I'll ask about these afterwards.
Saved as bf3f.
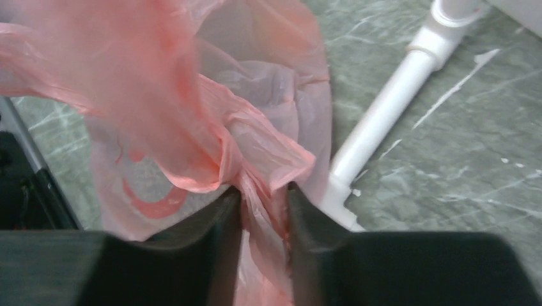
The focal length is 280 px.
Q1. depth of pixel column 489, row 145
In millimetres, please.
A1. 231

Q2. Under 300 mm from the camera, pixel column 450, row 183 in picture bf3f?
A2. Yes.

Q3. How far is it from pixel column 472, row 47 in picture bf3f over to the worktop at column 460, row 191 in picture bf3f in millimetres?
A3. 130

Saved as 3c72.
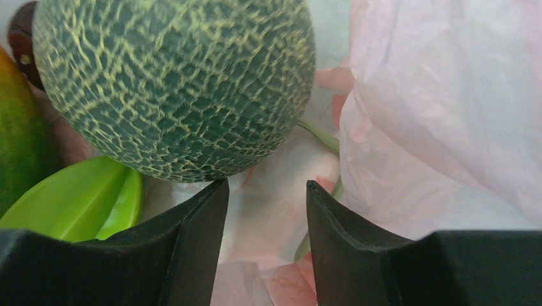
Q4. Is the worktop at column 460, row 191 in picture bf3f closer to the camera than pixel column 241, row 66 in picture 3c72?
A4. No.

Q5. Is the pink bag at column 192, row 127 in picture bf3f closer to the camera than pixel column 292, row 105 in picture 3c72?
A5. No.

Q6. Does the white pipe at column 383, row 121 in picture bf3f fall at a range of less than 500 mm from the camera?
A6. Yes.

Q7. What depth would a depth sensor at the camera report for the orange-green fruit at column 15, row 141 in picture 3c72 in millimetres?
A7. 146

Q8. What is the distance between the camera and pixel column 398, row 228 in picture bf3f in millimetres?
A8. 238

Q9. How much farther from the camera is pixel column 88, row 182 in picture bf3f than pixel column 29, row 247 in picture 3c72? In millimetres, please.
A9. 292

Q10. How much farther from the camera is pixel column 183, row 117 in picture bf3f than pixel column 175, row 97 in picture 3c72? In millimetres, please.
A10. 49

